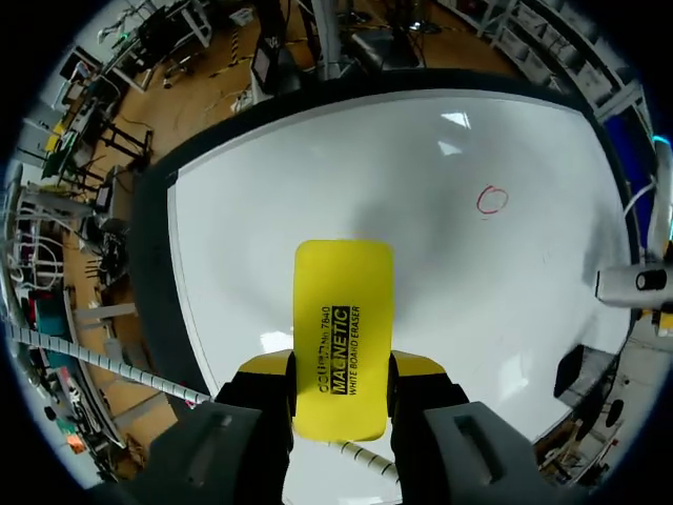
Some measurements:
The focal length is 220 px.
What's the camera's distance to the surface at (302, 423)? Round it. Answer: The estimated depth of the surface at (302, 423) from the camera is 8 cm.
I want to know how far the surface at (362, 331) is from the camera. Round it. Answer: Relative to the camera, the surface at (362, 331) sits at a depth of 9 cm.
Depth reading at the surface at (216, 116)? Round it. Answer: The camera sees the surface at (216, 116) at a depth of 110 cm.
please estimate depth for the surface at (509, 365)
Round it. Answer: The depth of the surface at (509, 365) is 19 cm.
